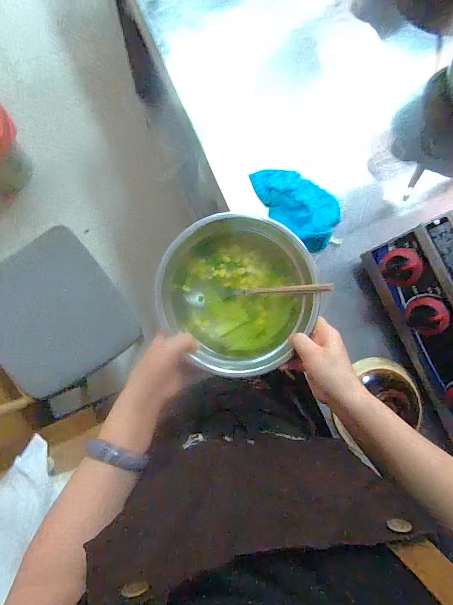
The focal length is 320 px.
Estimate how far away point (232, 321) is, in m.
0.408
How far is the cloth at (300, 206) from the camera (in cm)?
55.3
